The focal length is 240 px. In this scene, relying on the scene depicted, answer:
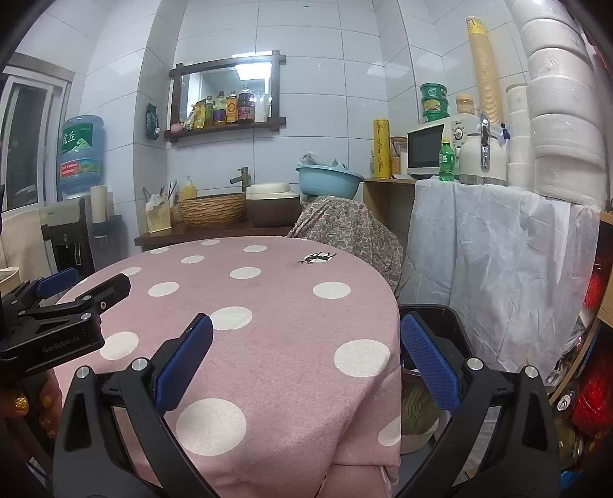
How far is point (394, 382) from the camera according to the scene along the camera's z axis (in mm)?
266

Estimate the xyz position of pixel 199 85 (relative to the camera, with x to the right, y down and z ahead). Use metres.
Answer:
(-0.715, -1.067, 1.159)

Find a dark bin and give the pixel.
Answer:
[444, 326]

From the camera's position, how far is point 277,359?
0.834 feet

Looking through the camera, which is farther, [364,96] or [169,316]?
[364,96]

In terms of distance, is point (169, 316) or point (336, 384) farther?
point (169, 316)

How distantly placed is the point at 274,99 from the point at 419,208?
107.1 cm

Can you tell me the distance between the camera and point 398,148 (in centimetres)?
117.6

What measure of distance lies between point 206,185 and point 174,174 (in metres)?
0.25

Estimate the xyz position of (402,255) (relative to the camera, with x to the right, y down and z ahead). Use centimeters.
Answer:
(49.8, 4.5, 116.6)

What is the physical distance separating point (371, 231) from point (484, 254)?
2.023 feet

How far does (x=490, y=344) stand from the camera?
399 millimetres

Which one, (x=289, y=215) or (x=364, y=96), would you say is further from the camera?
(x=364, y=96)

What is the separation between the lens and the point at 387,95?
1318 mm

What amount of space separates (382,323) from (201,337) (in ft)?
0.93

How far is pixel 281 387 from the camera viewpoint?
213mm

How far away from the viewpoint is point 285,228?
1007mm

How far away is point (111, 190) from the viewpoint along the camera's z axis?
892 millimetres
